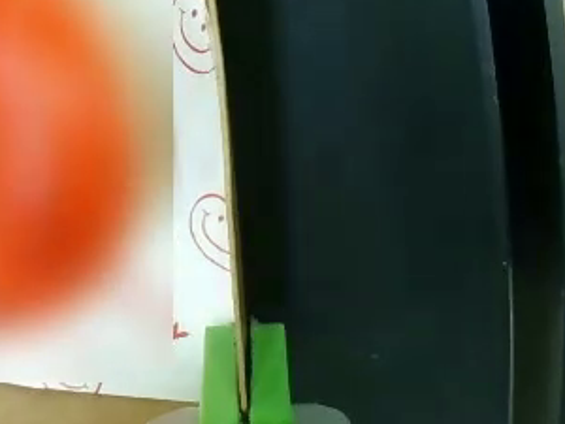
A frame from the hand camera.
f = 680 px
> What's the distance between the spot at pixel (6, 151) and the spot at pixel (123, 381)?
a: 33 millimeters
b: 8 millimeters
c: 16 millimeters
d: 66 millimeters
d
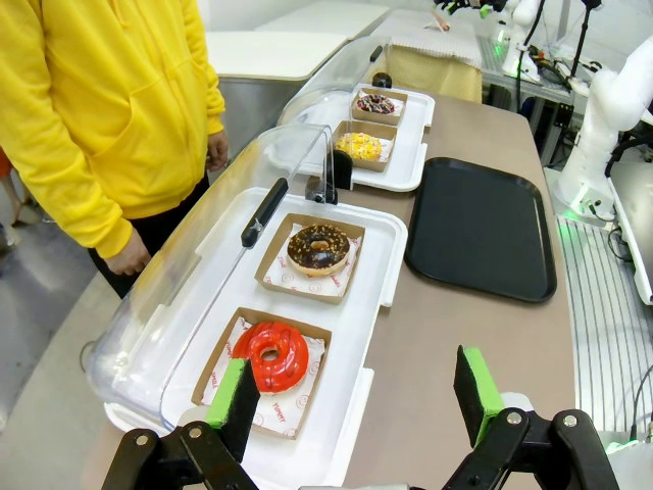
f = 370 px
> What's the distance between the spot at pixel (521, 263) and the spot at pixel (280, 55)?
a: 287 millimeters
b: 538 millimeters
c: 1009 millimeters
c
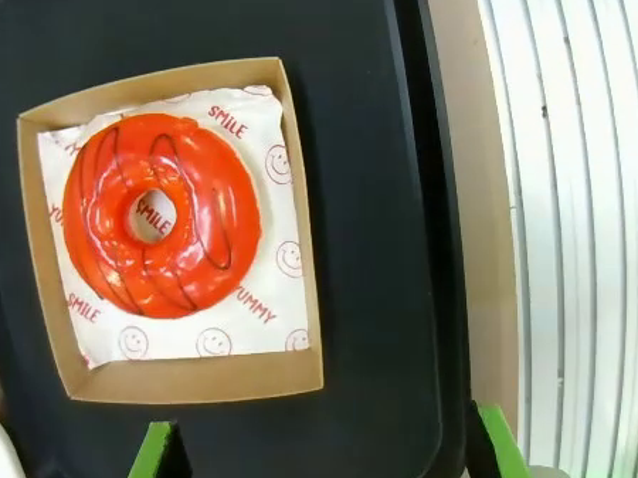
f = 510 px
> What's the distance between the spot at pixel (248, 448) and the spot at pixel (13, 77)?
a: 412 millimeters
b: 154 millimeters
c: 252 millimeters
d: 673 millimeters
c
